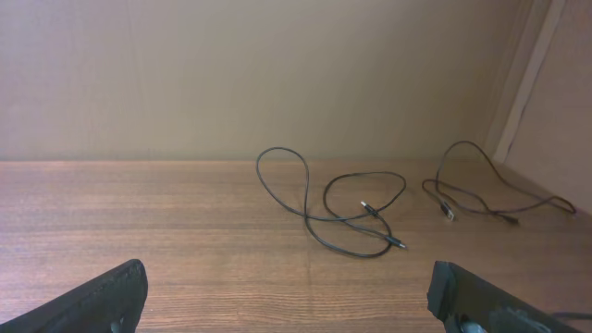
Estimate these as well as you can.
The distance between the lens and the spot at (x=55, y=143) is 24 inches.
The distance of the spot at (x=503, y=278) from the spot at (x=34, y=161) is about 33 inches.
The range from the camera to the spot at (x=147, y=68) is 22 inches.
